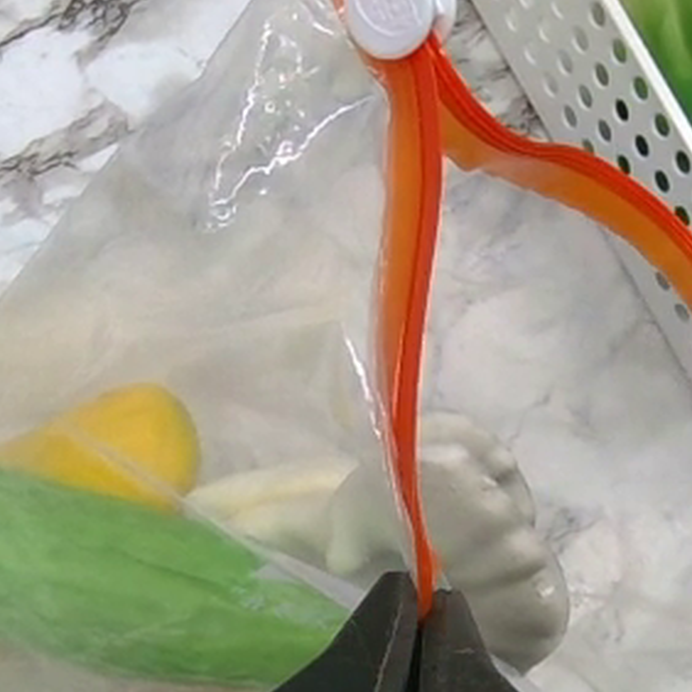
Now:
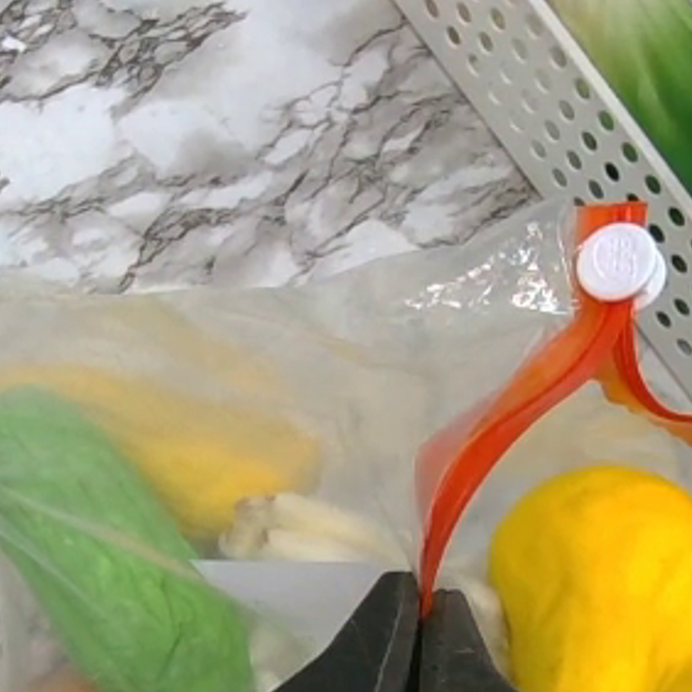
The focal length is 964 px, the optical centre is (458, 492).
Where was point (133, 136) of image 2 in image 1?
[102, 83]
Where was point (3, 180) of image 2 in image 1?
out of view
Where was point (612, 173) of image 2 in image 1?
[622, 111]
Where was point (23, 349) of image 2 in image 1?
out of view
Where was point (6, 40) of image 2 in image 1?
out of view
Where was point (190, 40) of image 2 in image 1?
out of view
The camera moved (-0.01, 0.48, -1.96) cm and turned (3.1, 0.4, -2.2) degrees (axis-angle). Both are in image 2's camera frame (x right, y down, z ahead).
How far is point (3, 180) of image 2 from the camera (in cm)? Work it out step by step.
Same point in image 1: out of view, so can't triangulate
Depth ≈ 35.6 cm
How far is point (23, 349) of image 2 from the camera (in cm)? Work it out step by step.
Same point in image 1: out of view, so can't triangulate
Depth ≈ 33.9 cm
